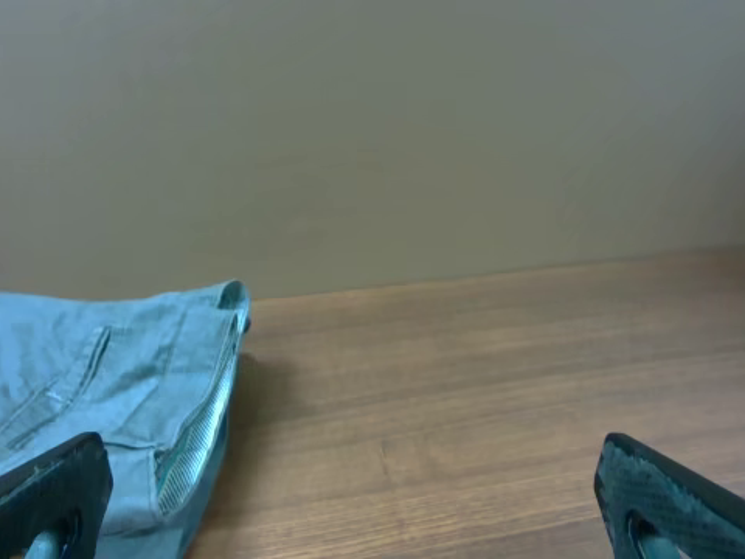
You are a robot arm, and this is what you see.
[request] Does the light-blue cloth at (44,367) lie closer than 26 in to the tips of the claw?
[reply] yep
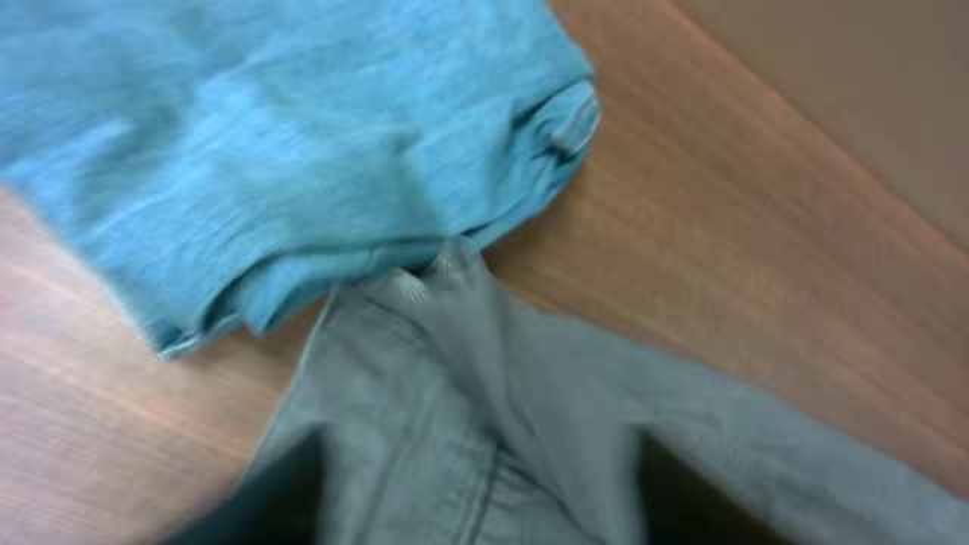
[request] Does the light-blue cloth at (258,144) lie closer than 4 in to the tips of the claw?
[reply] nope
